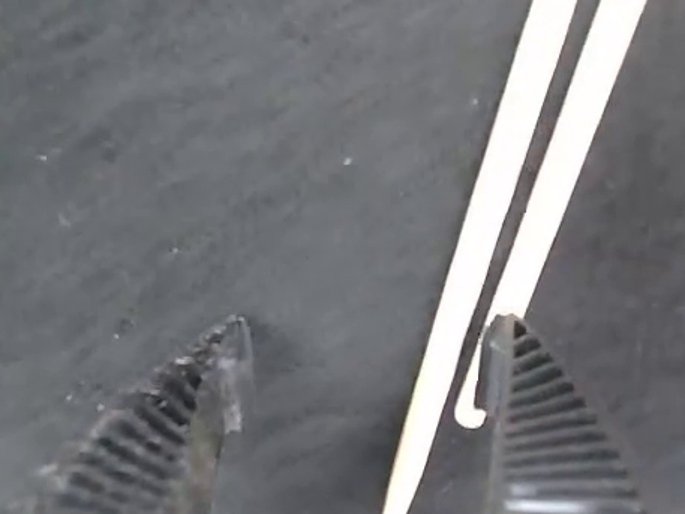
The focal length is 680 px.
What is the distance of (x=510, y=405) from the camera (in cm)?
10.0

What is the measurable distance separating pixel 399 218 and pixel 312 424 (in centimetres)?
4.5

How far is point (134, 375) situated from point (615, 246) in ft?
0.295

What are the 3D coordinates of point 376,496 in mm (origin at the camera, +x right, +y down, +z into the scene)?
(7, 49, 141)

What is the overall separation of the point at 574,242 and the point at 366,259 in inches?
1.47

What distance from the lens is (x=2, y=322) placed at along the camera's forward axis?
11.6cm

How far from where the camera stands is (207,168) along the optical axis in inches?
4.34

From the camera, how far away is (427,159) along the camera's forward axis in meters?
0.115

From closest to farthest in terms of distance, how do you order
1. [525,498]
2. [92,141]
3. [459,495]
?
1. [525,498]
2. [92,141]
3. [459,495]

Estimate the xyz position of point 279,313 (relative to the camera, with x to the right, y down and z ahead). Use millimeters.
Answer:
(-11, 10, 122)

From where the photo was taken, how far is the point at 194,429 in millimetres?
99

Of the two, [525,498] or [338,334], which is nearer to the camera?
[525,498]

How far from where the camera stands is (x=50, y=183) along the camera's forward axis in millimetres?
108

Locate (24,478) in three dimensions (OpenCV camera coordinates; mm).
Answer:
(-61, 43, 128)

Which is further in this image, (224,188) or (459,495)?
(459,495)

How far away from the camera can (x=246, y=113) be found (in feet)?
0.354

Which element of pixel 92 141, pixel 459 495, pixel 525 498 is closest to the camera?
pixel 525 498

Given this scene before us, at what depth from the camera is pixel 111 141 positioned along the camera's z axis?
10.7 centimetres

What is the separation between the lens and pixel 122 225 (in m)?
0.112

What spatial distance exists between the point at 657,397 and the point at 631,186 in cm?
4.6

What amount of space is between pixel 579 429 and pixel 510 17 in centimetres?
6.2

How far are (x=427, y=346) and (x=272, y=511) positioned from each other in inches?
1.88

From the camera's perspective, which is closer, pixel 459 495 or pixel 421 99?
pixel 421 99
